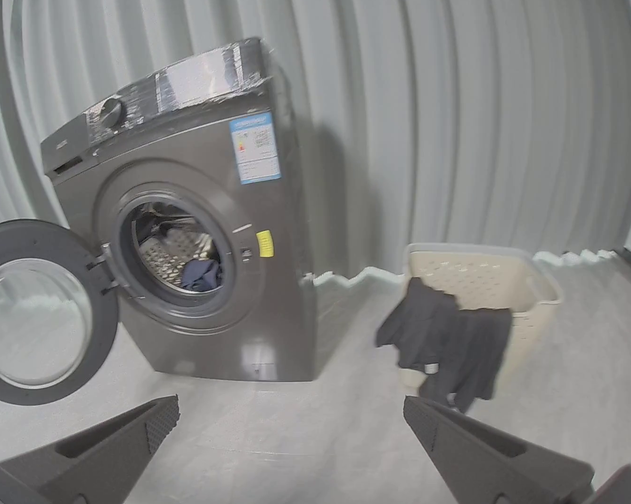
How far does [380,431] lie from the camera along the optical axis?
53.8cm

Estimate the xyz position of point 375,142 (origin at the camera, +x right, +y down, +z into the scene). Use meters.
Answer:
(0.245, -0.441, 0.946)

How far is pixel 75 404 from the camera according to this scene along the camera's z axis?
0.549 m

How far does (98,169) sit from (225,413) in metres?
0.727

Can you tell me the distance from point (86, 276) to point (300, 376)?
64.3 centimetres

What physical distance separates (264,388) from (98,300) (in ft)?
1.792

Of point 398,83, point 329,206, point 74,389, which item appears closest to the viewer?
point 74,389

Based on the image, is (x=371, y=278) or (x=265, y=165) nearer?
(x=265, y=165)

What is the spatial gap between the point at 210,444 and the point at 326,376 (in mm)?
403

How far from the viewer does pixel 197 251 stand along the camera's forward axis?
0.817 meters

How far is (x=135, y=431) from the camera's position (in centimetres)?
5.3

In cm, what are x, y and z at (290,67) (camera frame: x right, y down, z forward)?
(-7.5, -67.2, 77.4)

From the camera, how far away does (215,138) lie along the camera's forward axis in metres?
0.377

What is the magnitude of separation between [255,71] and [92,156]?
379mm

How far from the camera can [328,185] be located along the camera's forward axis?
0.991 m

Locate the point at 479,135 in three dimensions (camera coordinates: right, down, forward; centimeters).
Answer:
(68.2, -49.0, 88.3)

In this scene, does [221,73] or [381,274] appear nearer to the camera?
[221,73]

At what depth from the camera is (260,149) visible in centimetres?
38.9

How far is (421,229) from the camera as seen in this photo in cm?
109.7

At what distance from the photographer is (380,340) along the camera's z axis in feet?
1.783

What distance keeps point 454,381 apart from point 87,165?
95.9 centimetres

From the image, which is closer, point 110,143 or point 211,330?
point 110,143

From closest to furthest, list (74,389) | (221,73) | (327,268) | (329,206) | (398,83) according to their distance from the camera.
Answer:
(221,73)
(74,389)
(398,83)
(329,206)
(327,268)
